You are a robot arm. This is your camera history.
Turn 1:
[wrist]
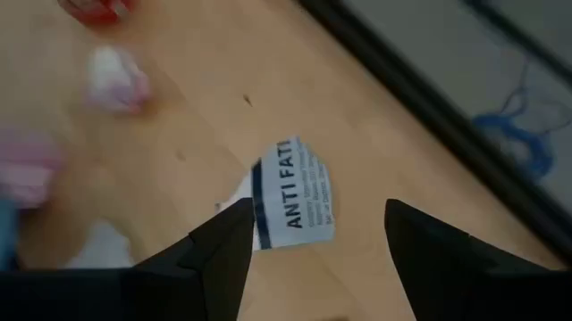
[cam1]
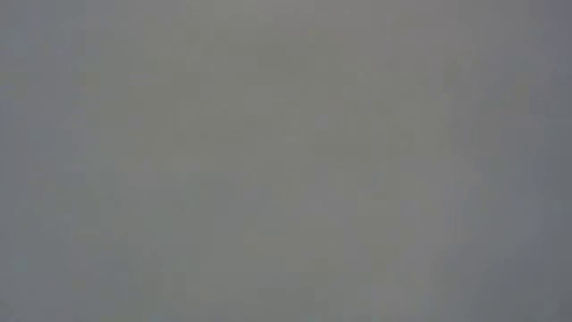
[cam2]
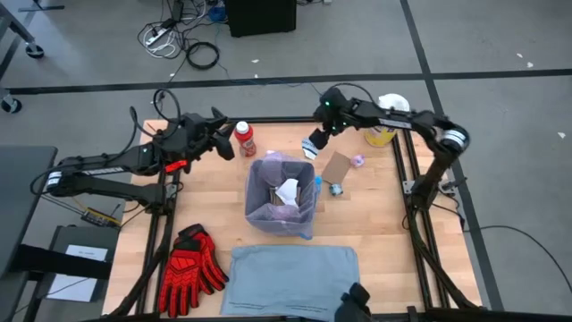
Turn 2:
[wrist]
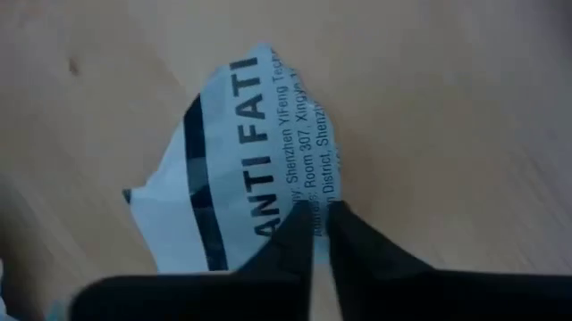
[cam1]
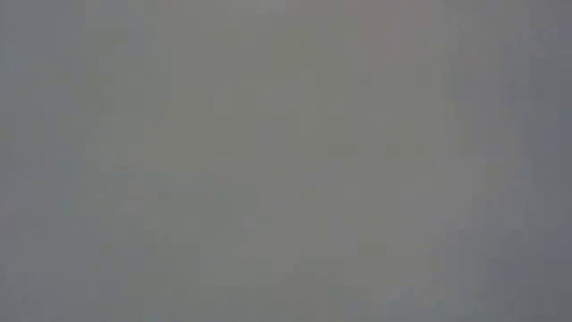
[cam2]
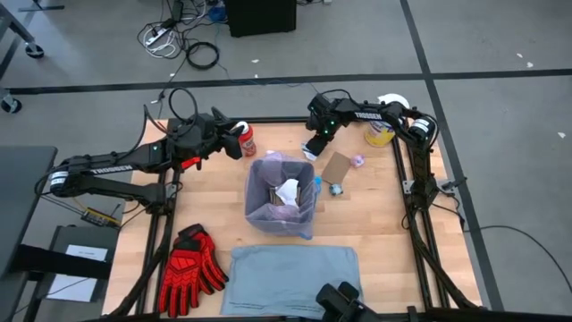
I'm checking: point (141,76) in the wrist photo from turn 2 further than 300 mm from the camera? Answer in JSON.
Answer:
{"answer": false}
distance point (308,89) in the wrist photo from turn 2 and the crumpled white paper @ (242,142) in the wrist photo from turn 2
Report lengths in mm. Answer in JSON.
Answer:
{"answer_mm": 31}
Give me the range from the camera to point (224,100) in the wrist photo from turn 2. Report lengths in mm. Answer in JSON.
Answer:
{"answer_mm": 108}
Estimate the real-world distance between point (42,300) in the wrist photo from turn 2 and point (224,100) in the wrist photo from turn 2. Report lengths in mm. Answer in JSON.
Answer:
{"answer_mm": 134}
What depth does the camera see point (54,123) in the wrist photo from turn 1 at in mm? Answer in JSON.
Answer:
{"answer_mm": 261}
